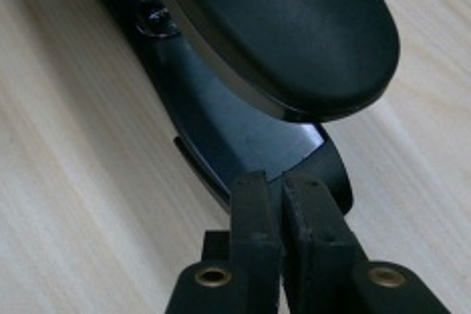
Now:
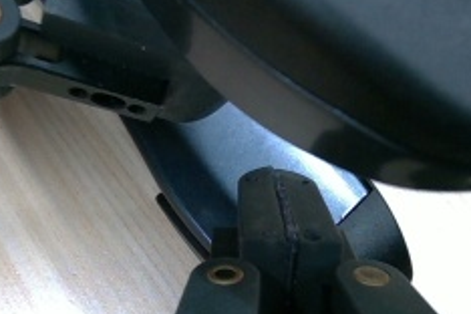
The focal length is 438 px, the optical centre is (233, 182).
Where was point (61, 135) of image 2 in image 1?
[105, 92]
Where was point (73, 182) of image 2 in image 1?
[114, 126]
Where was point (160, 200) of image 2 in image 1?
[177, 142]
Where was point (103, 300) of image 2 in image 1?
[135, 210]
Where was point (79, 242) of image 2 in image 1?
[118, 169]
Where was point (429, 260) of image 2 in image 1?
[370, 194]
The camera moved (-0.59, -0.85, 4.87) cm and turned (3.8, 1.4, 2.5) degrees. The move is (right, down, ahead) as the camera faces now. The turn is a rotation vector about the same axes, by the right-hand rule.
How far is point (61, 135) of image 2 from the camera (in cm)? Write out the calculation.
Same point in image 1: (105, 92)
Lens distortion: small
With the camera's turn undone = (105, 92) rotated by (-3.8, -1.4, -2.5) degrees = (92, 127)
Parallax in x = 92 − 61 = 31 px
Pixels from centre = 92 − 233 = -141 px
Depth = (focal length × move right − pixels from centre × move ahead) ÷ parallax = (438 × (-0.59) − (-141) × 4.87) ÷ 31 = (-258.42 − (-686.67)) ÷ 31 = 428.25 ÷ 31 = 13.8 cm
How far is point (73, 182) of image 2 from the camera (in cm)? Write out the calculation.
Same point in image 1: (114, 126)
Lens distortion: small
With the camera's turn undone = (114, 126) rotated by (-3.8, -1.4, -2.5) degrees = (101, 160)
Parallax in x = 101 − 73 = 28 px
Pixels from centre = 101 − 233 = -132 px
Depth = (focal length × move right − pixels from centre × move ahead) ÷ parallax = (438 × (-0.59) − (-132) × 4.87) ÷ 28 = (-258.42 − (-642.84)) ÷ 28 = 384.42 ÷ 28 = 13.7 cm
